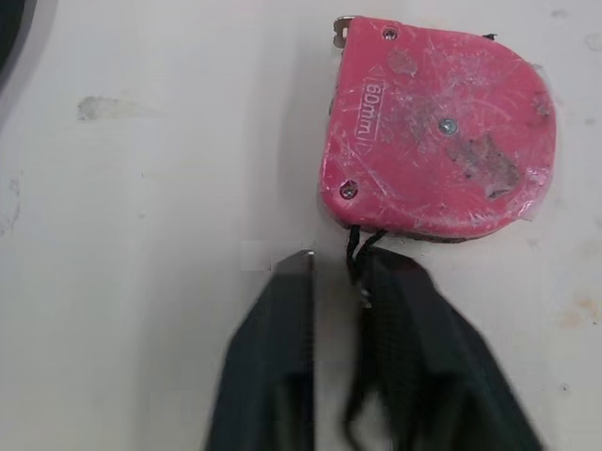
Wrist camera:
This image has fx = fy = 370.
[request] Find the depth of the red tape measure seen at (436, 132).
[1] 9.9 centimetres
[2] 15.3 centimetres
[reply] [1]
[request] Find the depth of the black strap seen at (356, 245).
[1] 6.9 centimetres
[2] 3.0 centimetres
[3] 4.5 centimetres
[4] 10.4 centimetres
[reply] [4]
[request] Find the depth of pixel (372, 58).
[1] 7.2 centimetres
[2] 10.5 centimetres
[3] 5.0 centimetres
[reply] [2]
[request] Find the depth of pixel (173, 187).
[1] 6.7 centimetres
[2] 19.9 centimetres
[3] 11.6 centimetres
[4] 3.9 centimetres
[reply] [3]
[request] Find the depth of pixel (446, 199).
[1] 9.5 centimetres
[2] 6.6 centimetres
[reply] [1]
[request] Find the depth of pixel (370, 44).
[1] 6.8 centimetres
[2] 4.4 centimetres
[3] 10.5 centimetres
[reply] [3]
